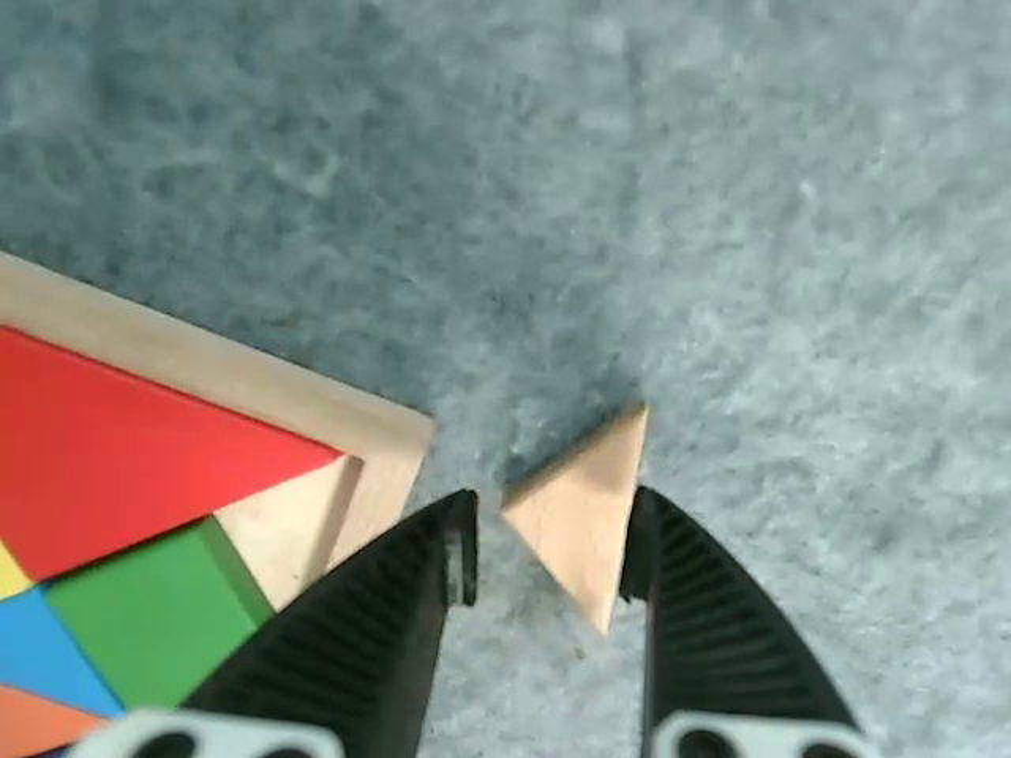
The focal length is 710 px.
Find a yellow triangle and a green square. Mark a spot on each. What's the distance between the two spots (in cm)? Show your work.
Yellow triangle: at (16, 583), depth ≈ 13.8 cm
Green square: at (155, 615), depth ≈ 14.0 cm
Difference across the image ≈ 2.7 cm
Depth difference = 14.0 − 13.8 = 0.2 cm
Distance = √(difference across the image² + depth difference²) = √(2.7² + 0.2²) = 2.7 cm
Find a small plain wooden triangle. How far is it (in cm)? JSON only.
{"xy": [571, 512], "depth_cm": 13.5}
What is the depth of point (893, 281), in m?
0.130
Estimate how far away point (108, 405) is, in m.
0.128
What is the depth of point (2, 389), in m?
0.127
